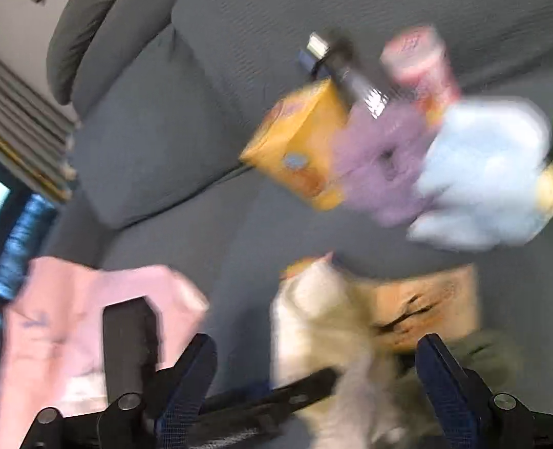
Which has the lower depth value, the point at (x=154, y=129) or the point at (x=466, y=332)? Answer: The point at (x=466, y=332).
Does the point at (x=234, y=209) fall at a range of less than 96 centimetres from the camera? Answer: Yes.
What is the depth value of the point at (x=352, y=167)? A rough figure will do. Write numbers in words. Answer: Twenty-nine centimetres.
